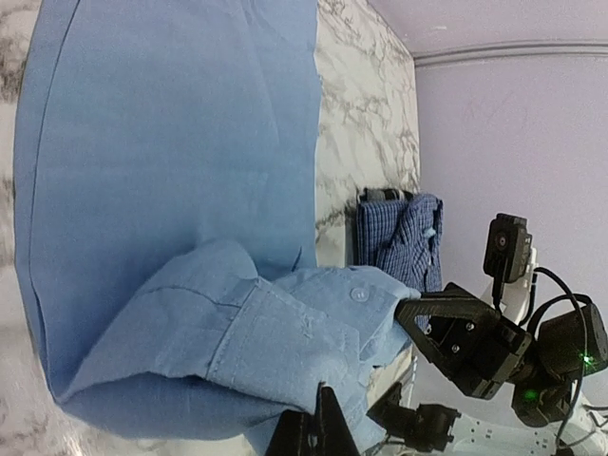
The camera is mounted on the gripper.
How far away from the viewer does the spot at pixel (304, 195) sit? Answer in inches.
~12.7 inches
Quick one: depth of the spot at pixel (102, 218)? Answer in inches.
~6.4 inches
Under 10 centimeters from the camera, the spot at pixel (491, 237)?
No
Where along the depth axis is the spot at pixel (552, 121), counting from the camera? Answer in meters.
~0.522 meters
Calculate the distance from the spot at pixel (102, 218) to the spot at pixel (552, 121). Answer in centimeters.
~77.3 centimeters
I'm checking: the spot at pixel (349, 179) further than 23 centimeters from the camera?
Yes
